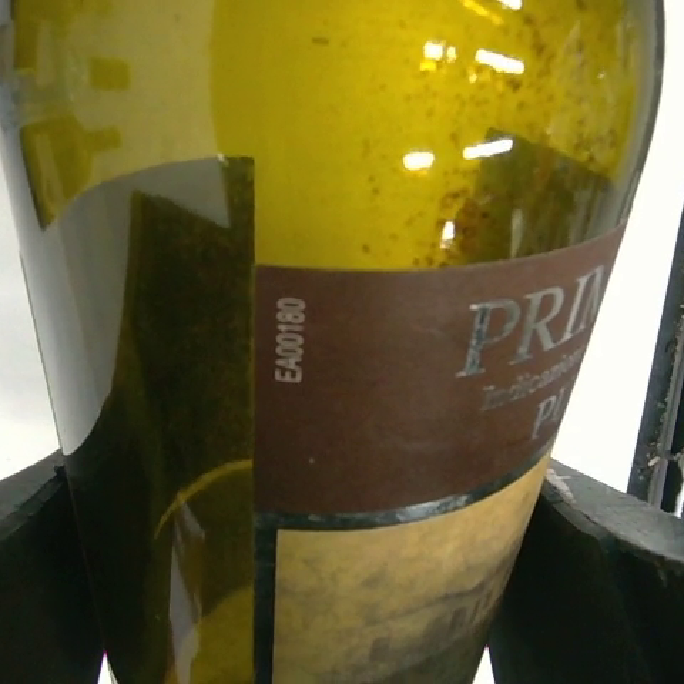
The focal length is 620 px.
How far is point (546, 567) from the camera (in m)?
0.09
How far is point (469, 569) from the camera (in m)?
0.07
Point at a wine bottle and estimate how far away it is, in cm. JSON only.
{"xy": [324, 177], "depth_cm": 5.0}
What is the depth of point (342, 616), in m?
0.07
